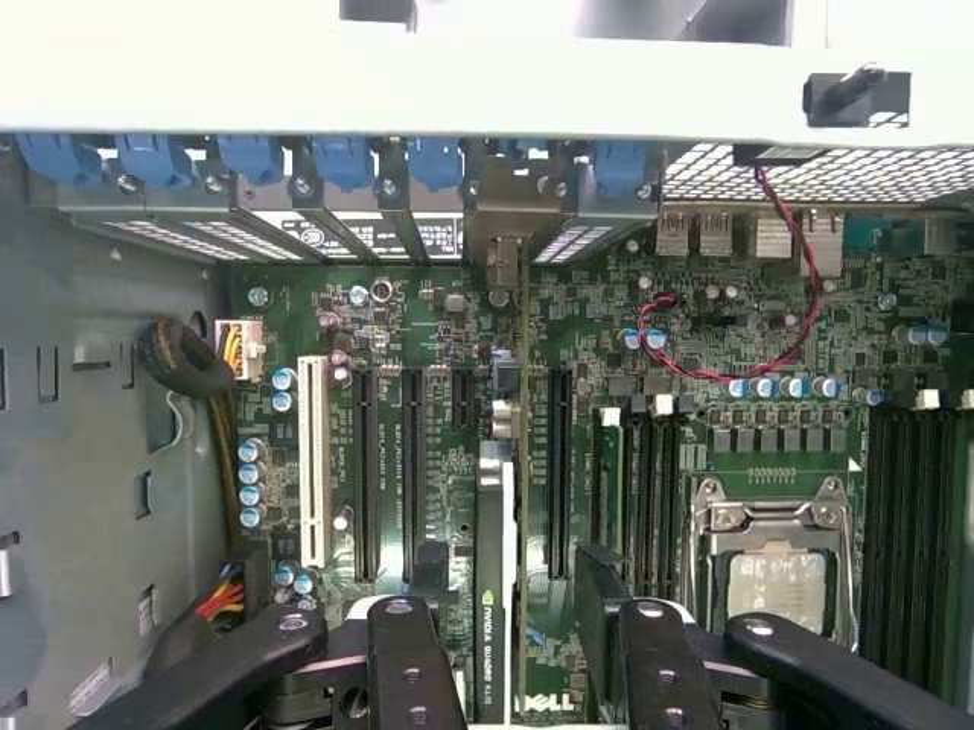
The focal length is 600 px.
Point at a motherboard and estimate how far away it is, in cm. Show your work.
Position in the image: (448, 429)
Opposite edges: (241, 494), (883, 455)
Apparent size = √((883 - 241)² + (494 - 455)²) = 643 px
Physical size ≈ 27.5 cm
Distance = focal length × physical size / apparent size = 600 × 27.5 / 643 = 25.7 cm
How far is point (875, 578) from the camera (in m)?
0.265
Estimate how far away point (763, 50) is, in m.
0.103
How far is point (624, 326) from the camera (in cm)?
25.6
